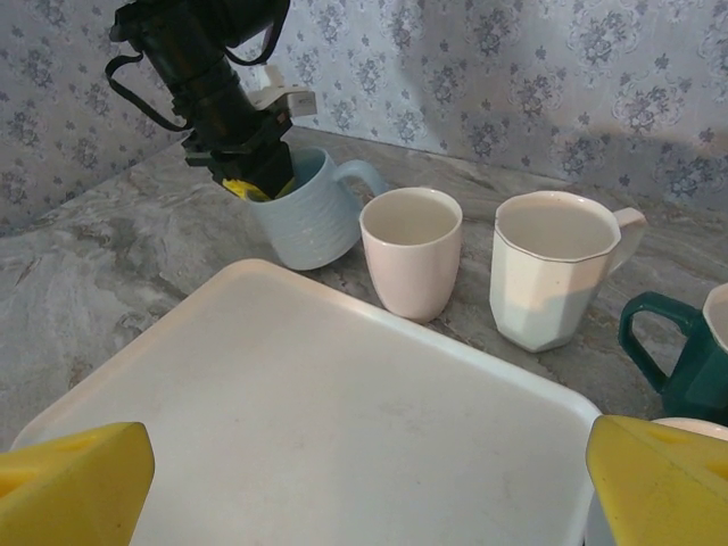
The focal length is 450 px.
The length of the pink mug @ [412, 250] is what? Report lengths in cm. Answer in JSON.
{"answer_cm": 11.6}
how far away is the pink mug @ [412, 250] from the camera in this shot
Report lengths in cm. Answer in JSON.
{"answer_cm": 32.6}
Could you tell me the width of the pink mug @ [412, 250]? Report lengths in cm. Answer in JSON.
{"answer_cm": 7.6}
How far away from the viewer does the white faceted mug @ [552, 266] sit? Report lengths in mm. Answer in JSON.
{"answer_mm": 289}
